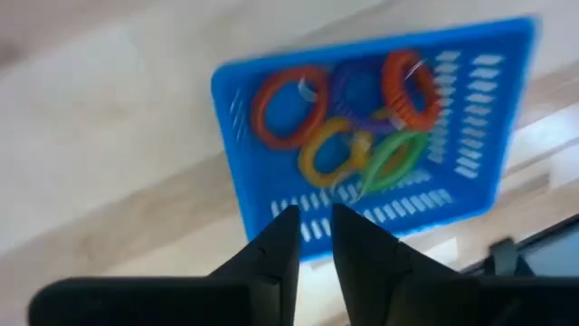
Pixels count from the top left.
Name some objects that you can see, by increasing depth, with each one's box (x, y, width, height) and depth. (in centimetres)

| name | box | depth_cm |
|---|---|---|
| blue plastic basket | [212, 17, 324, 243] | 15.7 |
| red ring | [382, 50, 59, 81] | 16.0 |
| red ring | [251, 66, 78, 83] | 17.4 |
| purple ring | [330, 61, 68, 73] | 17.7 |
| yellow ring | [299, 117, 70, 70] | 18.7 |
| green ring | [362, 130, 66, 63] | 19.6 |

